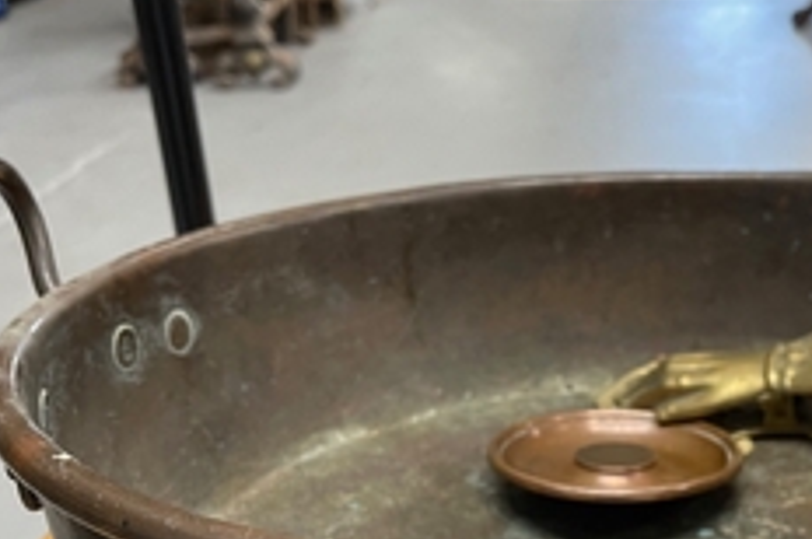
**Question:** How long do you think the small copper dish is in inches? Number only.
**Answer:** 3.2

